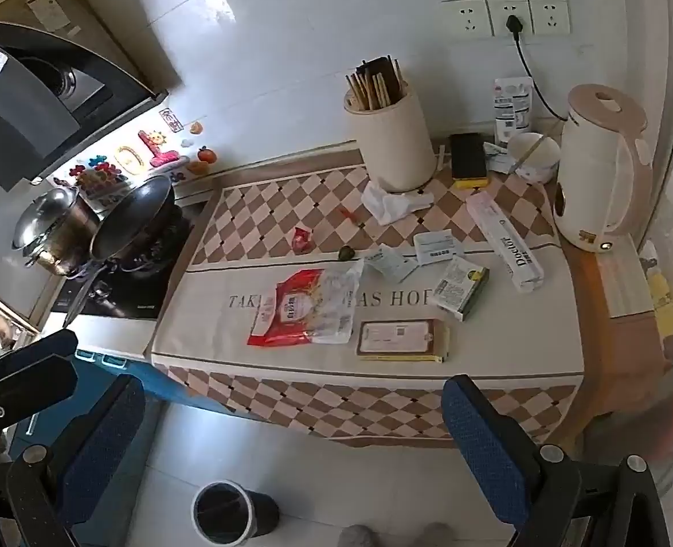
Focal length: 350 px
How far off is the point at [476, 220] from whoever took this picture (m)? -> Approximately 0.645 m.
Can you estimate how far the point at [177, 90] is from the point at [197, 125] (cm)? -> Approximately 12.3 cm.
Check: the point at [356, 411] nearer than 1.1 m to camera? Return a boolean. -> True
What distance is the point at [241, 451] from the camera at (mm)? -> Approximately 1298 mm.
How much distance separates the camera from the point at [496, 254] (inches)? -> Approximately 23.3 in.
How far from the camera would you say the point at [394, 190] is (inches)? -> Approximately 30.3 in.
